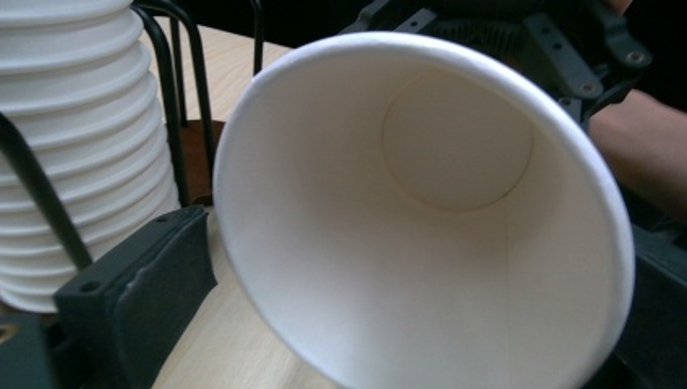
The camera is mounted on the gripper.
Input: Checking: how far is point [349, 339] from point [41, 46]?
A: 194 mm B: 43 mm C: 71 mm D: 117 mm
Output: D
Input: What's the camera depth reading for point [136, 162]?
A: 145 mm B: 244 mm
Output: A
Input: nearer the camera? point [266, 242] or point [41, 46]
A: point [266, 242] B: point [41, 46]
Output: A
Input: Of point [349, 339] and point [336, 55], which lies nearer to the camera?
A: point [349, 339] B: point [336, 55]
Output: B
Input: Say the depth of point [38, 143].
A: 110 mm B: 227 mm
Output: A
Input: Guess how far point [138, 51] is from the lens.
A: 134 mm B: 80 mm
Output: A
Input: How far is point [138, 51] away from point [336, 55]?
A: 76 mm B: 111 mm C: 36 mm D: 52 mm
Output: B
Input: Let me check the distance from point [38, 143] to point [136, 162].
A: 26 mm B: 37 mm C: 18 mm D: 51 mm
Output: B
